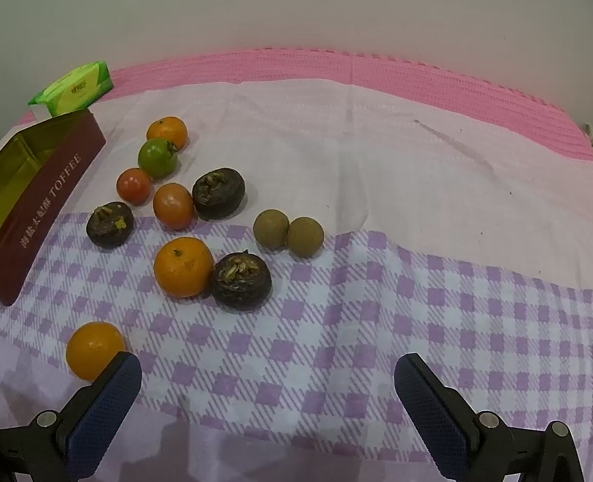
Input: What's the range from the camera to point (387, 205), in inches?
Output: About 9.8 inches
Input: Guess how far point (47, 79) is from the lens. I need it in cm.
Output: About 47.7 centimeters
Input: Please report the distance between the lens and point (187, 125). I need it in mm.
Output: About 330 millimeters
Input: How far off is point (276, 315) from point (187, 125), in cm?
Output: About 26.1 centimeters
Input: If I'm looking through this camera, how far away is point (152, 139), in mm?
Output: About 270 millimeters
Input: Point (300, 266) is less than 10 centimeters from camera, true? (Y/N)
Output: N
